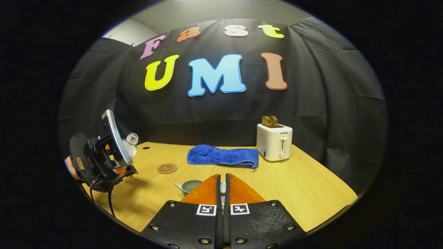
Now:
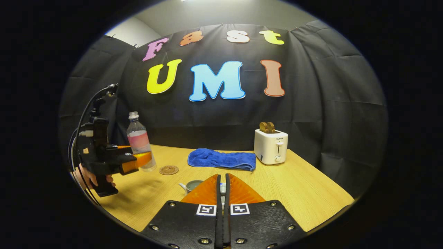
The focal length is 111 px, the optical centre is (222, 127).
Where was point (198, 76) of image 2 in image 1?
[196, 70]
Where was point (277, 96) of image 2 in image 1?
[280, 89]
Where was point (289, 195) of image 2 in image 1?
[293, 194]
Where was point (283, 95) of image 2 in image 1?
[285, 88]
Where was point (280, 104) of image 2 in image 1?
[282, 98]
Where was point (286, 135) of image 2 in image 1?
[290, 129]
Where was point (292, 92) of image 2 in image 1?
[295, 85]
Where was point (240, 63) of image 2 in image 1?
[239, 56]
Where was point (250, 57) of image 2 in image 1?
[250, 51]
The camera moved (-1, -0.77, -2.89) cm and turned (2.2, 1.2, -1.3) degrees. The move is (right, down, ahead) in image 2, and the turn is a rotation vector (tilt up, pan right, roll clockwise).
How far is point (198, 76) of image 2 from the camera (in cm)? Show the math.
Same point in image 1: (196, 70)
Lens distortion: too large to triangulate
Estimated depth ≈ 64.4 cm
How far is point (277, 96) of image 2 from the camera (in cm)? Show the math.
Same point in image 1: (280, 89)
Lens distortion: too large to triangulate
Estimated depth ≈ 60.8 cm
